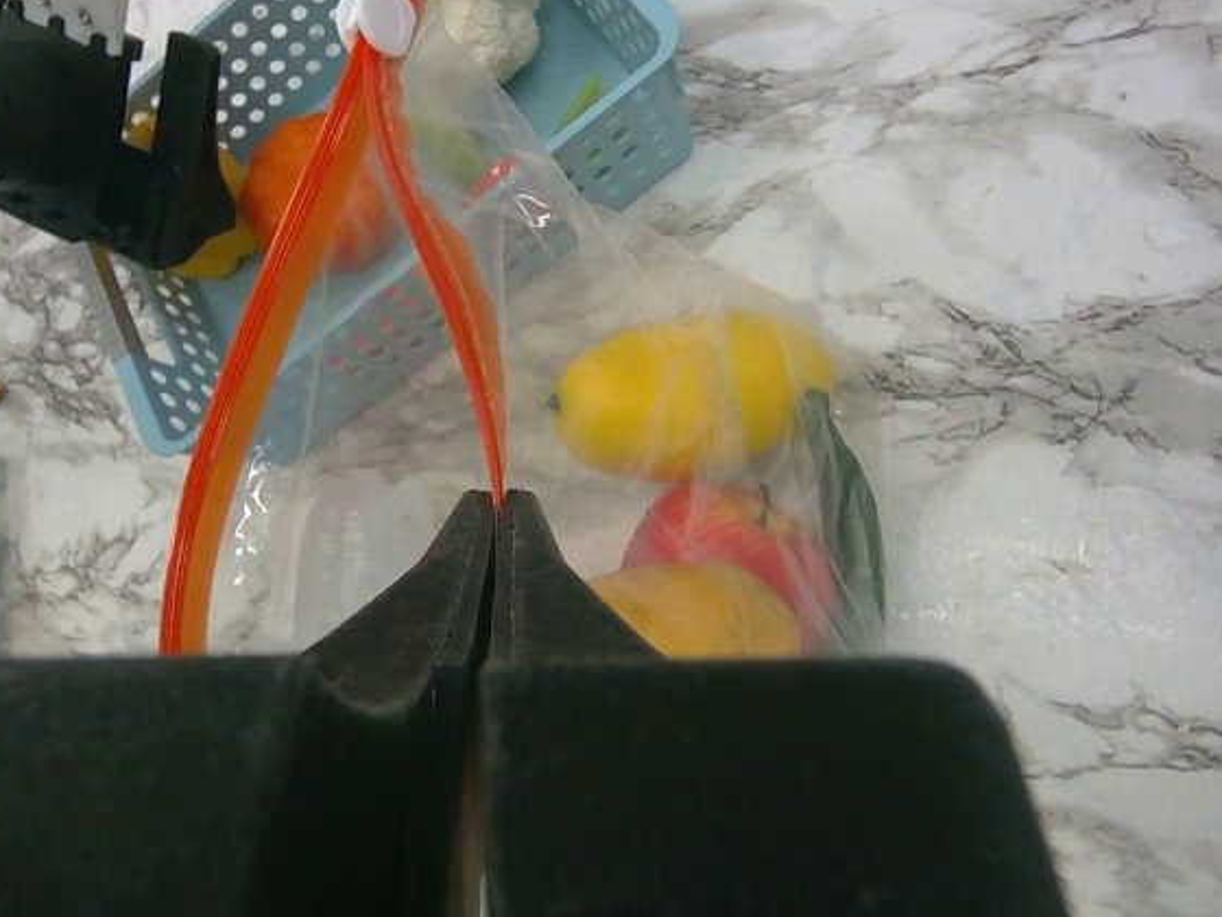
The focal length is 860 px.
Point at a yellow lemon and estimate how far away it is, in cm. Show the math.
Pixel: (671, 402)
Endpoints: (557, 429), (830, 361)
Size in the image = sqrt((830 - 557)^2 + (429 - 361)^2) = 281 px
True size: about 10.6 cm
Distance = focal length * true size / size in the image = 860 * 10.6 / 281 = 32.4 cm
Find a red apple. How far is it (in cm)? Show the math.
Pixel: (699, 522)
Endpoints: (647, 511), (837, 590)
Size in the image = sqrt((837 - 647)^2 + (590 - 511)^2) = 206 px
True size: about 7.7 cm
Distance = focal length * true size / size in the image = 860 * 7.7 / 206 = 32.1 cm
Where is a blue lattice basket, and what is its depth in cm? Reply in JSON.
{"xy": [603, 147], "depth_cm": 36.6}
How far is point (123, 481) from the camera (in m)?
0.499
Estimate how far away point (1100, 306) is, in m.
0.334
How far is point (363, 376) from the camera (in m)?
0.425
